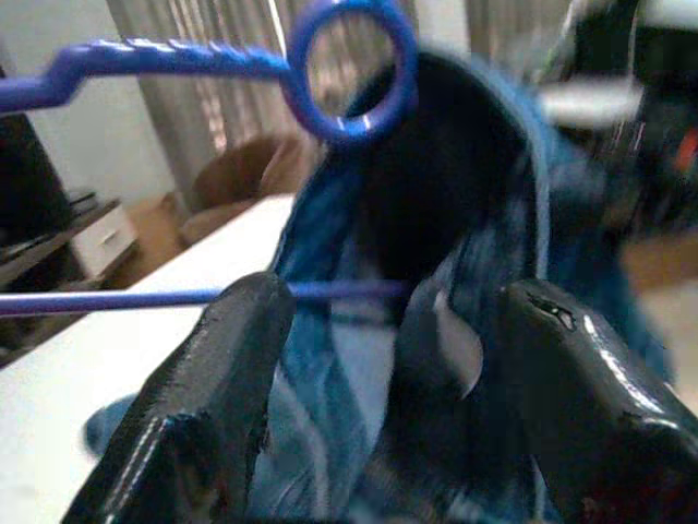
What distance is there between the spot at pixel x=283, y=331 and the spot at pixel x=240, y=330? Report lengths in mm. -> 22 mm
What distance is there between the spot at pixel x=589, y=366 and the spot at pixel x=240, y=376? Report lengths in mm. -> 53 mm
What distance is there between the spot at pixel x=230, y=378 and the spot at pixel x=522, y=305? Report lengths in mm. -> 56 mm
